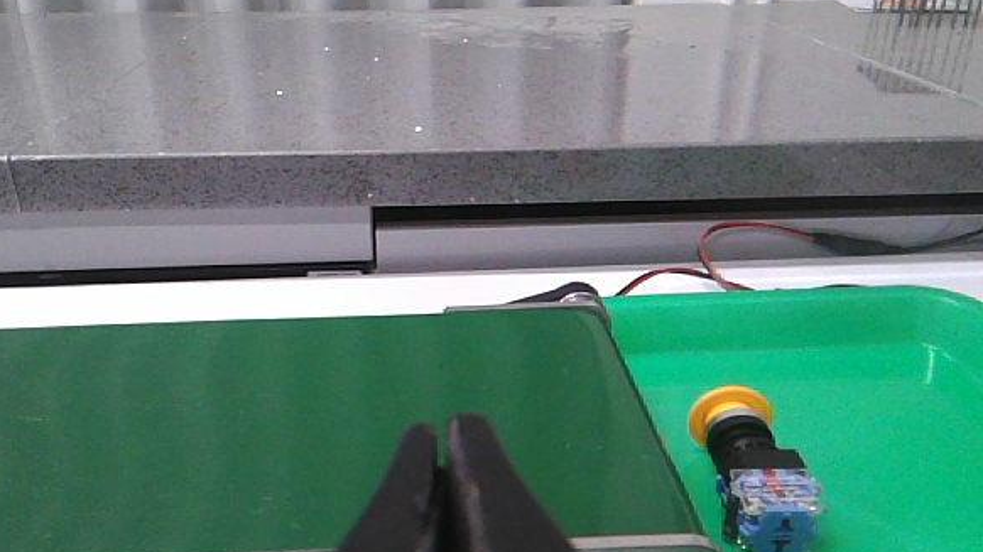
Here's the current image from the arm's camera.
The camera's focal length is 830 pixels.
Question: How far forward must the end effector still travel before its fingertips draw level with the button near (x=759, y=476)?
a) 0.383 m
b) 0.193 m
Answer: b

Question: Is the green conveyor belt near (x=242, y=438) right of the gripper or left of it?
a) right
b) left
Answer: b

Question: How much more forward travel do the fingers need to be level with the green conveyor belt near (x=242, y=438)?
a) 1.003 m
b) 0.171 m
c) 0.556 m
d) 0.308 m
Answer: b

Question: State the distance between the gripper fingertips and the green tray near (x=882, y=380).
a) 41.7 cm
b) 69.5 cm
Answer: a

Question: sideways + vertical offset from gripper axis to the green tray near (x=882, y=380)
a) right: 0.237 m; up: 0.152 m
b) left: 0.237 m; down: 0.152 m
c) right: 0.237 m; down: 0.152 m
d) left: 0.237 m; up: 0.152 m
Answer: c

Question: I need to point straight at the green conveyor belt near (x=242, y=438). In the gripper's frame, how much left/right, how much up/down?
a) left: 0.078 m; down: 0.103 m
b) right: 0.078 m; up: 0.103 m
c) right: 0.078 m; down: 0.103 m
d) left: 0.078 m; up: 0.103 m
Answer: a

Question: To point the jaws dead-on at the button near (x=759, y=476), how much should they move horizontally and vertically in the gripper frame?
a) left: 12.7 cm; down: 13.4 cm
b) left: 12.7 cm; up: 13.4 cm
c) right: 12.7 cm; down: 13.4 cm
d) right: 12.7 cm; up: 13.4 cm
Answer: c

